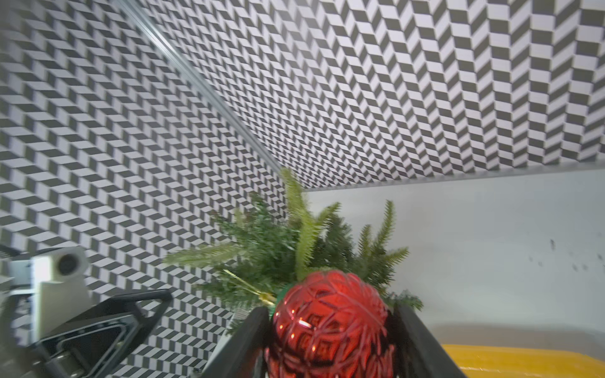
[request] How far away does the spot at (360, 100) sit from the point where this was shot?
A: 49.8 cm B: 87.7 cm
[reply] A: 49.8 cm
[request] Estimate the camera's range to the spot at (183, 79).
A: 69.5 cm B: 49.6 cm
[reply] A: 69.5 cm
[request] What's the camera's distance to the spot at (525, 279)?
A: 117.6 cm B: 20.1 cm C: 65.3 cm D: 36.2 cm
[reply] D: 36.2 cm
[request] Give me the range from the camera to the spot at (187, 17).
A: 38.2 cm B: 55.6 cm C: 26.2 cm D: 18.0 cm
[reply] B: 55.6 cm
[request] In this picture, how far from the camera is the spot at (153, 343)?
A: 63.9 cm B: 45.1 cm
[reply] A: 63.9 cm
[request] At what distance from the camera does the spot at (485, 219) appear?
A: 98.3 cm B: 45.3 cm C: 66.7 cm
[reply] B: 45.3 cm
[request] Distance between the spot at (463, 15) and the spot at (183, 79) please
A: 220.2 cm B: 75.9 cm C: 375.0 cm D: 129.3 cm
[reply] B: 75.9 cm
